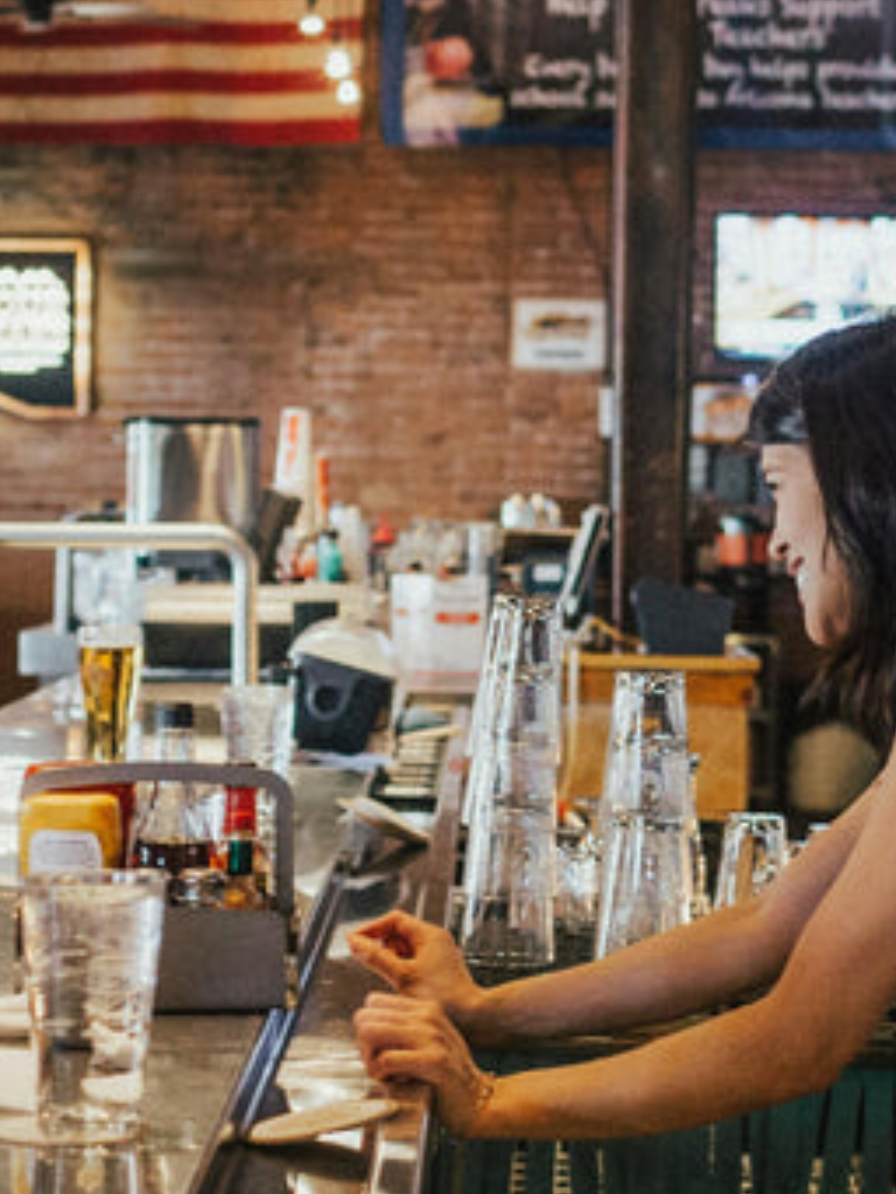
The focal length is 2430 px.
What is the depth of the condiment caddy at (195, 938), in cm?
183.1
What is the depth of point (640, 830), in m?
2.211
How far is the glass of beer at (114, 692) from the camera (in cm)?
284.2
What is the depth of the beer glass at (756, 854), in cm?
229.9
